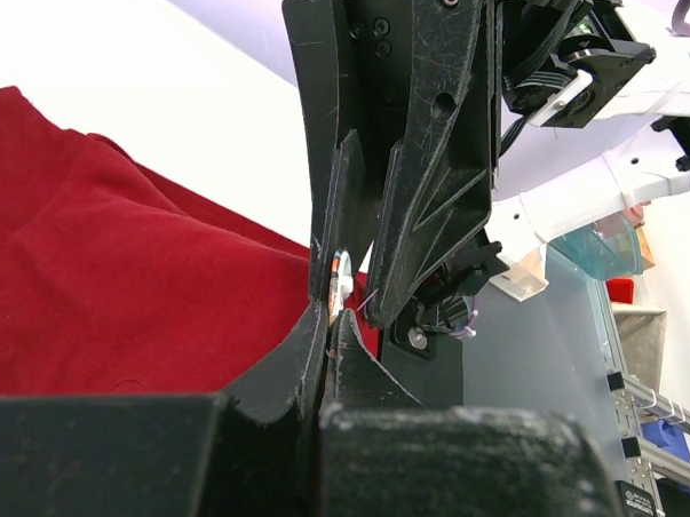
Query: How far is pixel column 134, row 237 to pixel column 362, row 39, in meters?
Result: It's about 0.330 m.
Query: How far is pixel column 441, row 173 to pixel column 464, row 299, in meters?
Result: It's about 0.520 m.
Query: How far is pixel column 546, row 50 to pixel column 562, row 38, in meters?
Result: It's about 0.014 m.
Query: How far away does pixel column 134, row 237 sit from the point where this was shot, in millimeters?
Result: Its depth is about 429 mm.
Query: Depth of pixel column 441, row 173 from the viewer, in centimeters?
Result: 18.6 cm from the camera.
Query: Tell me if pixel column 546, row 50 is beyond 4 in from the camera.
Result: yes
